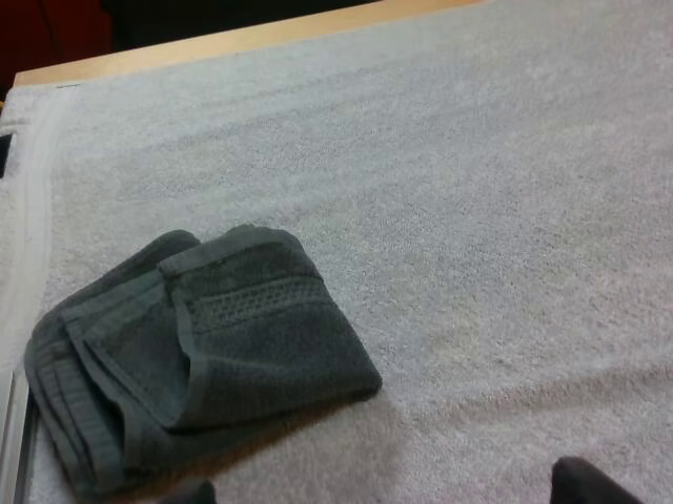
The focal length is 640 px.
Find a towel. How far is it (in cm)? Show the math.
Position in the image: (200, 347)
Edges: (37, 404), (328, 292)
Apparent size = sqrt((328 - 37)**2 + (404 - 292)**2) = 312 px
Actual size ~ 20.0 cm
Depth = focal length * actual size / apparent size = 640 * 20.0 / 312 = 41.0 cm
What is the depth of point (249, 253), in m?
0.444
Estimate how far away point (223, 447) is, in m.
0.396
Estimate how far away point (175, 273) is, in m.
0.438
